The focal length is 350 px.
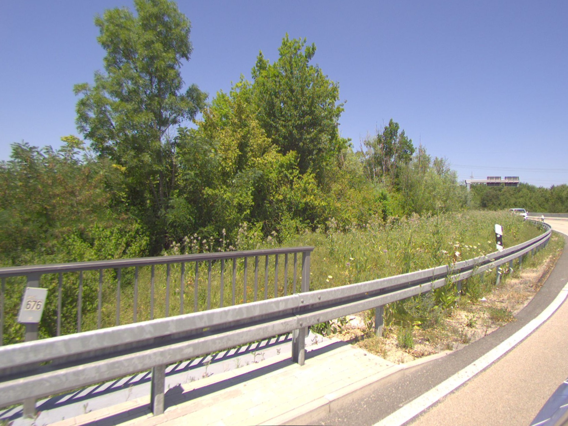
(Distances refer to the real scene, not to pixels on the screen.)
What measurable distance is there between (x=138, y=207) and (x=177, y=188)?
216 centimetres

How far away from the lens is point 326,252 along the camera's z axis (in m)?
10.1

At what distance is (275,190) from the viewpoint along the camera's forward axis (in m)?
16.2

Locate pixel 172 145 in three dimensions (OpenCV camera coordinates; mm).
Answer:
(-3394, -2004, 10858)

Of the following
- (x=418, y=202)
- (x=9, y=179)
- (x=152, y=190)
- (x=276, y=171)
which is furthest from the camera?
(x=418, y=202)

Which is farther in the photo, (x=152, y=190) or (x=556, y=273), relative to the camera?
(x=152, y=190)

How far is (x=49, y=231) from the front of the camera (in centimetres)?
765

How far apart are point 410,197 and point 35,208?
27.6 m

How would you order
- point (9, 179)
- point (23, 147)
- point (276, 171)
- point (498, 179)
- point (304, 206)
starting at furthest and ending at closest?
point (498, 179) → point (276, 171) → point (304, 206) → point (9, 179) → point (23, 147)

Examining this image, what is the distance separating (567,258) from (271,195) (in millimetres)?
11521

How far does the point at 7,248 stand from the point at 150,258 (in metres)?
3.48

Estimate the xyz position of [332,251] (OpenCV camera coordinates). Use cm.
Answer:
(131, 100, 948)

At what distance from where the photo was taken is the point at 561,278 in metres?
8.38

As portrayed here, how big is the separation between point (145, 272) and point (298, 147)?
11.1 metres

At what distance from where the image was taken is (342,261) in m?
8.55

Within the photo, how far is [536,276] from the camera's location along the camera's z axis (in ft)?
28.8

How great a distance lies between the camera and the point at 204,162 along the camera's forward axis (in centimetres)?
1119

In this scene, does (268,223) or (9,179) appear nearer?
(9,179)

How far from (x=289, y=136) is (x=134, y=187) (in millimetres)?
7562

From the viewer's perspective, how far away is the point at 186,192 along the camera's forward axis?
429 inches

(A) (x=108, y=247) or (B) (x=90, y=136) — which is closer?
(A) (x=108, y=247)

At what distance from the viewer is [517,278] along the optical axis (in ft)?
28.2

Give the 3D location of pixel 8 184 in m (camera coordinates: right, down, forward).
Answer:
(-6.89, -0.70, 9.00)
